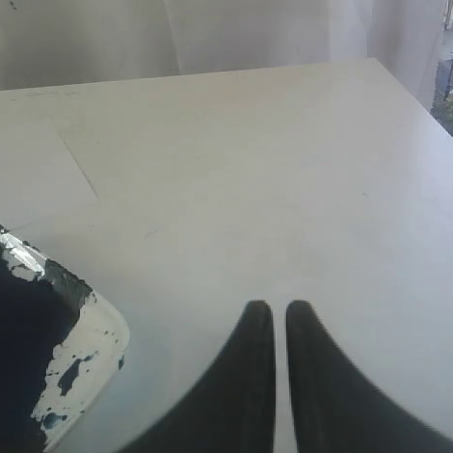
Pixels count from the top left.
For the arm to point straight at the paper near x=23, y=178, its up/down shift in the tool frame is 64 millimeters down.
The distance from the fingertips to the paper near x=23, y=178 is 443 millimeters.
